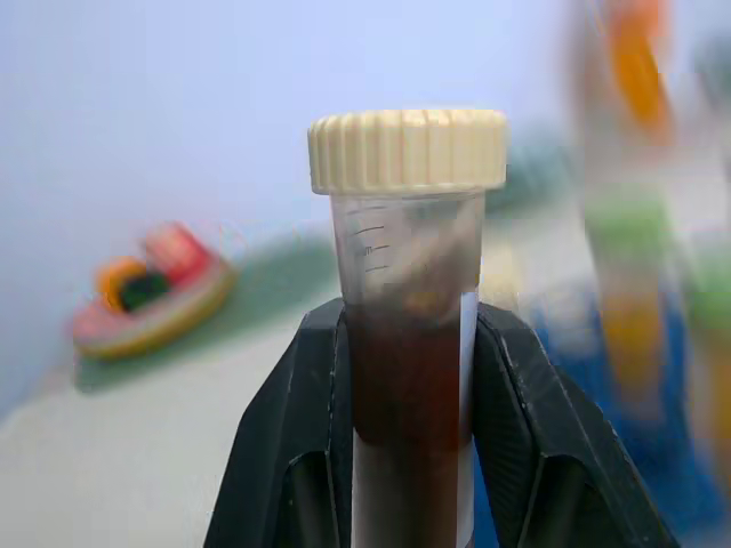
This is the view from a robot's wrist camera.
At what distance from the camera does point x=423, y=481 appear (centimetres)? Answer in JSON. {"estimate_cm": 8.3}
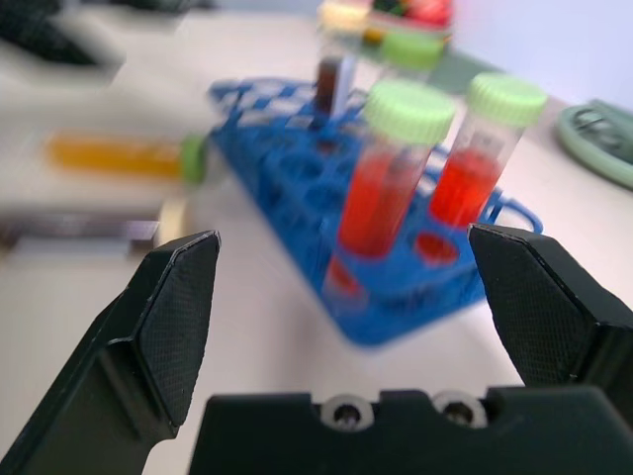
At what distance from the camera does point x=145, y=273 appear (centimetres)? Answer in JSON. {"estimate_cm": 7.2}
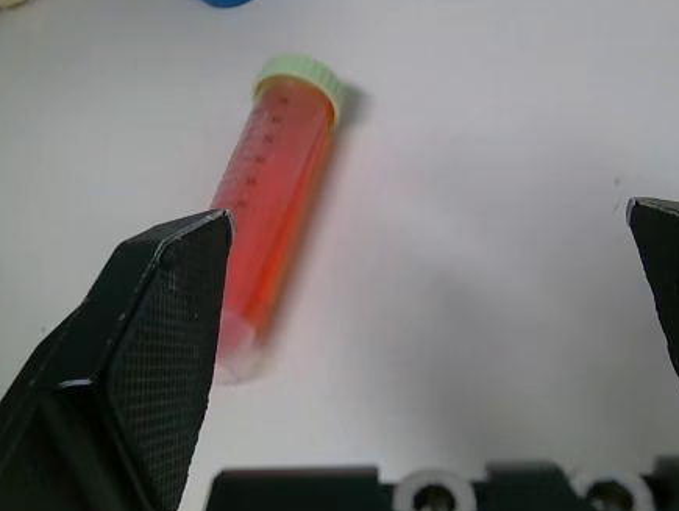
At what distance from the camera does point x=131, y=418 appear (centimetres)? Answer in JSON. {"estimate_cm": 6.7}
